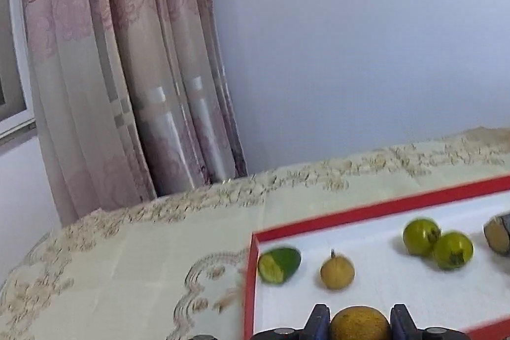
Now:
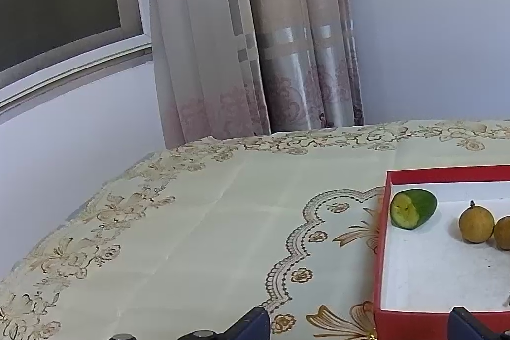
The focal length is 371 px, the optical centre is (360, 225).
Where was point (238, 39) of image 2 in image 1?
[113, 105]
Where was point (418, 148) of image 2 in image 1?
[285, 198]
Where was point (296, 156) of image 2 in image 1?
[175, 224]
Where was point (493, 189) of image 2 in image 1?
[354, 231]
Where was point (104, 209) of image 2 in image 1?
[14, 299]
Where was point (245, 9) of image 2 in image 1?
[117, 73]
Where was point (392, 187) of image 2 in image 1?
[259, 247]
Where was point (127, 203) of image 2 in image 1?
[32, 291]
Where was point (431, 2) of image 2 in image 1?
[298, 37]
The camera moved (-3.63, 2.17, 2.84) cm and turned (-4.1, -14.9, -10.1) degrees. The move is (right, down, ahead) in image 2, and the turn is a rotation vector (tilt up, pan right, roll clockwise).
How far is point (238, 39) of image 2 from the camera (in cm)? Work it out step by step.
Same point in image 1: (113, 105)
Lens distortion: too large to triangulate
Depth by eye ≈ 74.8 cm
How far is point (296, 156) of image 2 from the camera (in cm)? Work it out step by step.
Same point in image 1: (175, 224)
Lens distortion: too large to triangulate
Depth by eye ≈ 49.7 cm
